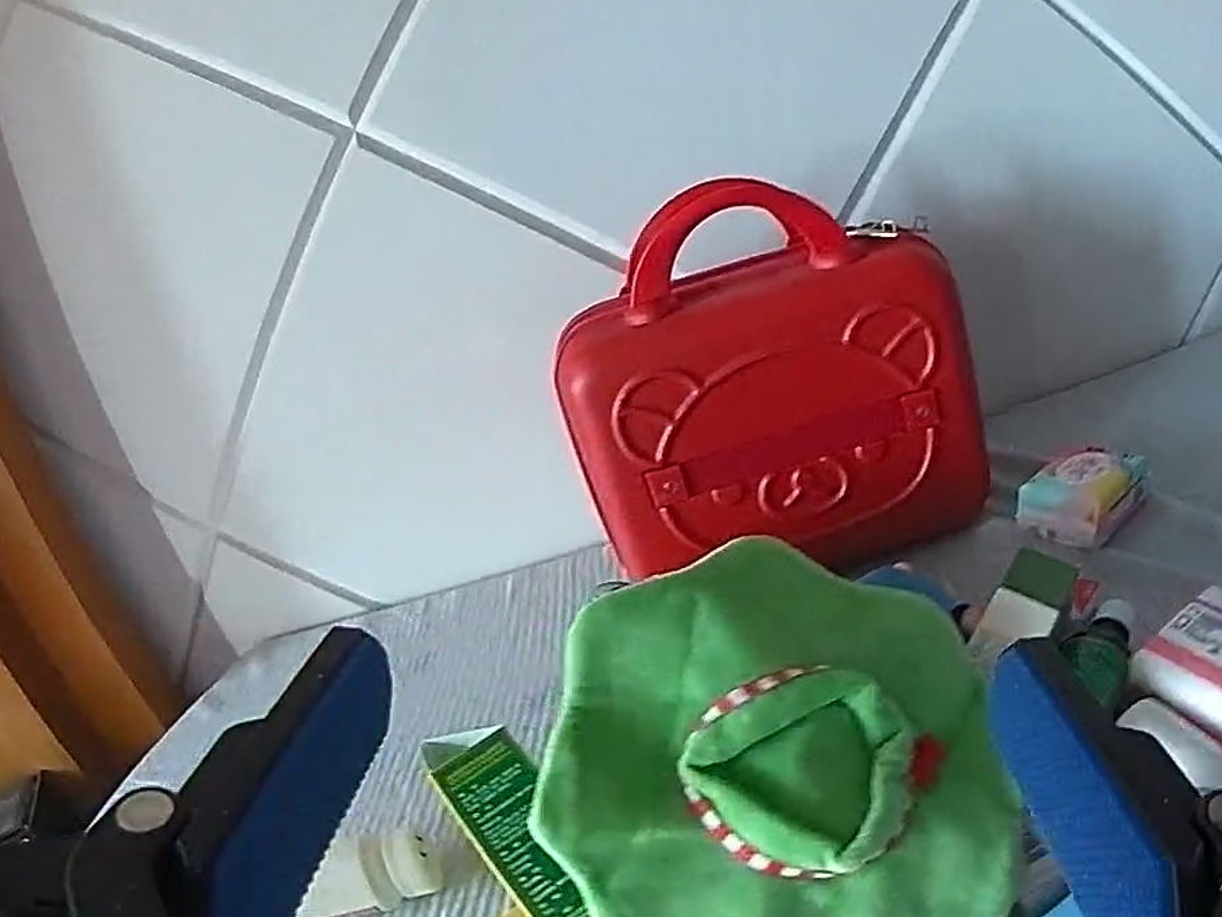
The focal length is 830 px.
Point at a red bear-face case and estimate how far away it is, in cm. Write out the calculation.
Pixel: (771, 405)
Edge pixels: (556, 409), (971, 345)
Apparent size = √((971 − 556)² + (409 − 345)²) = 420 px
True size ≈ 28.8 cm
Depth = focal length × true size / apparent size = 830 × 28.8 / 420 = 56.9 cm
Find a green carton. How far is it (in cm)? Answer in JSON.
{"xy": [504, 836], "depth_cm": 36.8}
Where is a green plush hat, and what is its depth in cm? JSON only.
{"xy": [778, 781], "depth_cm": 29.9}
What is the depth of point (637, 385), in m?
0.537
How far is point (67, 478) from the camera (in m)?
0.687
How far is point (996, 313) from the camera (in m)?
0.747
